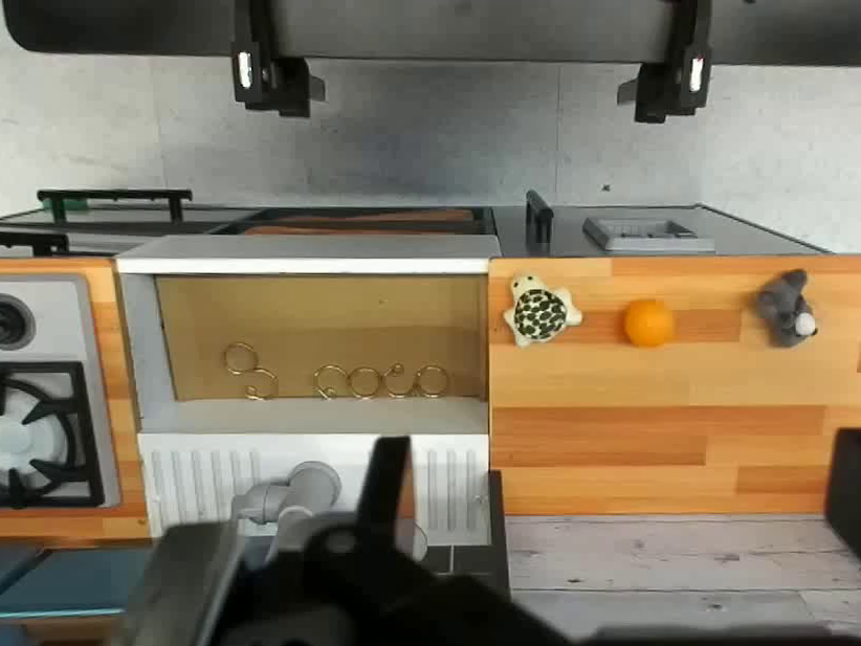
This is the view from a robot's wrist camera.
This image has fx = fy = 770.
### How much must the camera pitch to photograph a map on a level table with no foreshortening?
approximately 16°

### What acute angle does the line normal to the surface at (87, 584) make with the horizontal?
approximately 4°

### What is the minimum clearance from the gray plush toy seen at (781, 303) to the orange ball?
approximately 75 mm

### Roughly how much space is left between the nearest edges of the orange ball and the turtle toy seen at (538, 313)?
approximately 37 mm

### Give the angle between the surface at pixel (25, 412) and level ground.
approximately 2°

